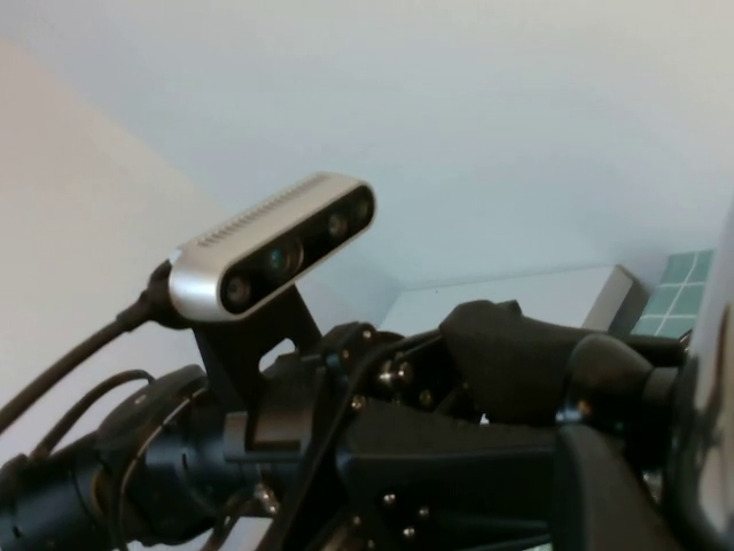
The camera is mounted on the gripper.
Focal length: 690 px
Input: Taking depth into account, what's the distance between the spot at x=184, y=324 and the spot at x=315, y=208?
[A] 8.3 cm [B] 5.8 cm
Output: [B]
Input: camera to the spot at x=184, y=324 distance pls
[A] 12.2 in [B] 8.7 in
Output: [B]
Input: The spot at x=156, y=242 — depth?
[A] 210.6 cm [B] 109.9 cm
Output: [B]
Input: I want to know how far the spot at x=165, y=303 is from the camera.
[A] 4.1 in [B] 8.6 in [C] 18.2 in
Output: [B]
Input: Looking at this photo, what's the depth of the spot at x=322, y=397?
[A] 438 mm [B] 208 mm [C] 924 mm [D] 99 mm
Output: [B]
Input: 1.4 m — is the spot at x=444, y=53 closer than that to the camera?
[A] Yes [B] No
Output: [A]
